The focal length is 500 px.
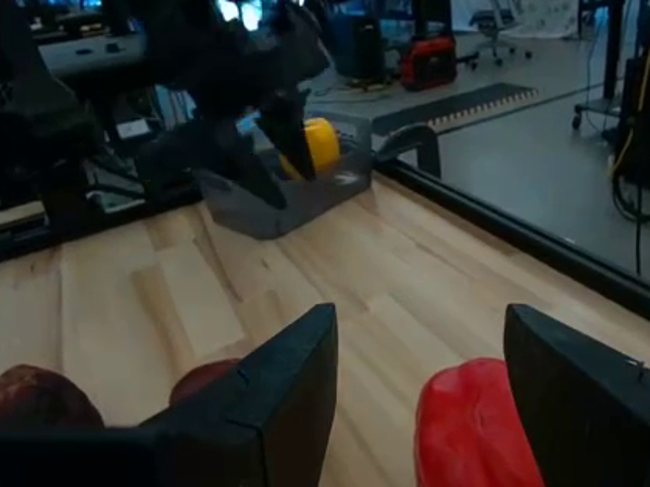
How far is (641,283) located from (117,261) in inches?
19.94

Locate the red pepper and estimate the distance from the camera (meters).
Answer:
(480, 438), 0.218 meters

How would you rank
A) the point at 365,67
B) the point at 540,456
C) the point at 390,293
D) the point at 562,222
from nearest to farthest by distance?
the point at 540,456 < the point at 390,293 < the point at 562,222 < the point at 365,67

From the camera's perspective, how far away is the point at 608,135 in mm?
2679

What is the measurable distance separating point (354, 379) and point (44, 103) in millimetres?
442

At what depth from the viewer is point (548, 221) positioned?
2073 mm

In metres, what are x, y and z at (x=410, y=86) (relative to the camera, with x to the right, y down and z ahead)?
(0.740, -1.355, 4.281)

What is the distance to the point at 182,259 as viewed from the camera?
0.544 metres

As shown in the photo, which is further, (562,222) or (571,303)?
(562,222)

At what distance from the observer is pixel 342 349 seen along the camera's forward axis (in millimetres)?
382

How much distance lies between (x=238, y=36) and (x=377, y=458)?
0.991ft

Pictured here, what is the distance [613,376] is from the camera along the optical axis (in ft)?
0.223

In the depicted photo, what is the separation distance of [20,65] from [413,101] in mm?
3745

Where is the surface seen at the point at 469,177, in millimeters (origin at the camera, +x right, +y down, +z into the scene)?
(760, -346, 2586)

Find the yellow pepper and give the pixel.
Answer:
(317, 145)

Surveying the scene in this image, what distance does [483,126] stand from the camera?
3.262 meters

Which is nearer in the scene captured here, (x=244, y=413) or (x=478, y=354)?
(x=244, y=413)

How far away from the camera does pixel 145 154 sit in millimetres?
365

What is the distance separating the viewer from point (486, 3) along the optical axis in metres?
4.851
